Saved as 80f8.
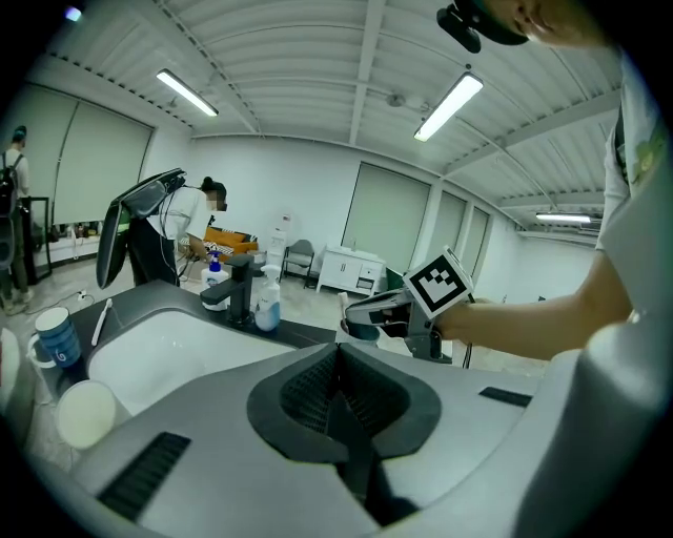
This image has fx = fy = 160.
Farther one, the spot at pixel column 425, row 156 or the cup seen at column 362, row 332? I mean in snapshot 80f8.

The spot at pixel column 425, row 156.

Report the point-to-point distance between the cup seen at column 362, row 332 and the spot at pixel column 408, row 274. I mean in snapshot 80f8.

~0.5ft.

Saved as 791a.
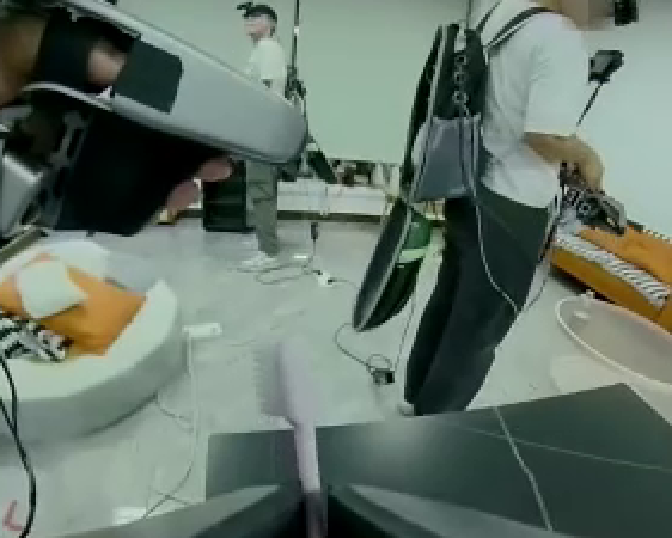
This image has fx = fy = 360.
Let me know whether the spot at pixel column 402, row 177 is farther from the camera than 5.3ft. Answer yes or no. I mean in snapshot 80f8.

Yes.

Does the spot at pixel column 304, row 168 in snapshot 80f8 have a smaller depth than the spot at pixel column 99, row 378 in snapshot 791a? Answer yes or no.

No.

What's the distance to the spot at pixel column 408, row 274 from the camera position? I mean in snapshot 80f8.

~0.6ft.

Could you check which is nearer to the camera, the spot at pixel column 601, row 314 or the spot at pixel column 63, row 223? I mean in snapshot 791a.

The spot at pixel column 63, row 223.

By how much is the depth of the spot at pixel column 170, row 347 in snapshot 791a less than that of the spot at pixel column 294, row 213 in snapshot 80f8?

5.4ft.

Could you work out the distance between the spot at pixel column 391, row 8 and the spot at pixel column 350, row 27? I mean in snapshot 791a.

~1.5ft.

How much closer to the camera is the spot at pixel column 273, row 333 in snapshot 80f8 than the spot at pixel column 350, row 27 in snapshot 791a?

9.5ft.

